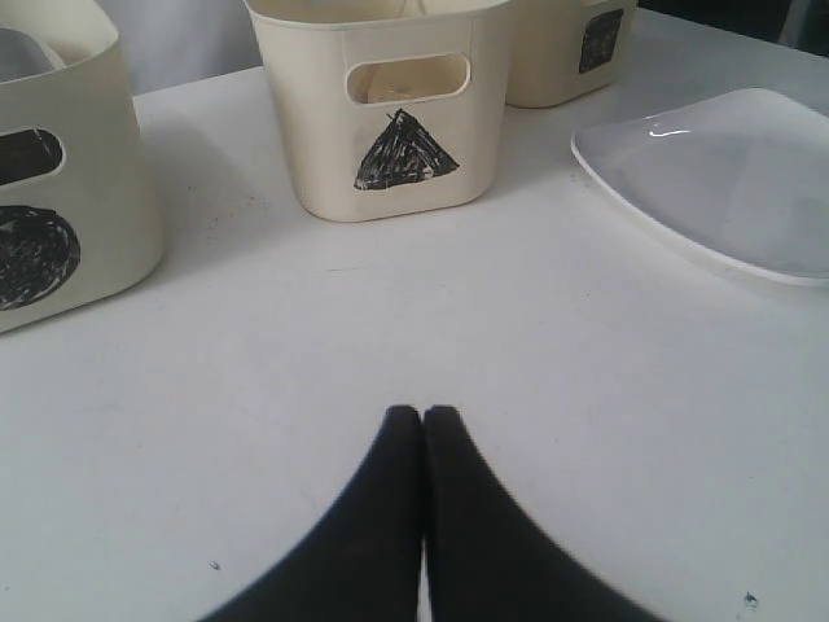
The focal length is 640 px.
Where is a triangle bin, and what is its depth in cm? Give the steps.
Location: (390, 144)
Edges: (277, 110), (503, 110)
Apparent span = 503 - 277 = 226 px
True span ≈ 15.6 cm
Depth = focal length * true span / apparent span = 640 * 15.6 / 226 = 44.2 cm
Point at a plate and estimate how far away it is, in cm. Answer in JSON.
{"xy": [726, 182], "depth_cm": 50.2}
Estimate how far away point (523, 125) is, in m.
0.61
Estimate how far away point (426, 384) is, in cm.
33.5
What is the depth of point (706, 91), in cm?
66.6
